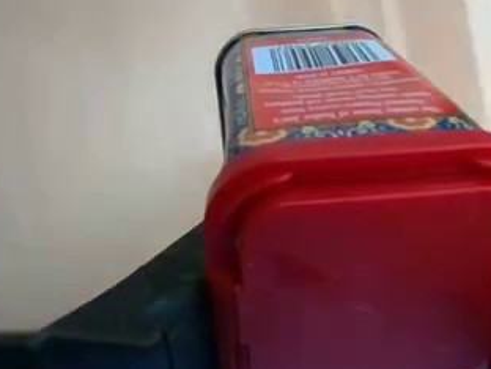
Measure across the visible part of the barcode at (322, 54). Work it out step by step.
Actual size ≈ 3.0 cm
Opposite edges: (254, 61), (386, 49)
Size in the image = sqrt((386 - 254)^2 + (61 - 49)^2) = 133 px
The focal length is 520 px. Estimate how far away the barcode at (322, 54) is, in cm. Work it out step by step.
Depth = focal length * actual size / size in the image = 520 * 3.0 / 133 = 11.7 cm
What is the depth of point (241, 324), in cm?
7.4
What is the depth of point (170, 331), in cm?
6.2
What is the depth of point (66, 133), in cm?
24.6
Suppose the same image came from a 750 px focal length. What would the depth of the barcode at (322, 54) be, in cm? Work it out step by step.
Depth = focal length * actual size / size in the image = 750 * 3.0 / 133 = 16.9 cm
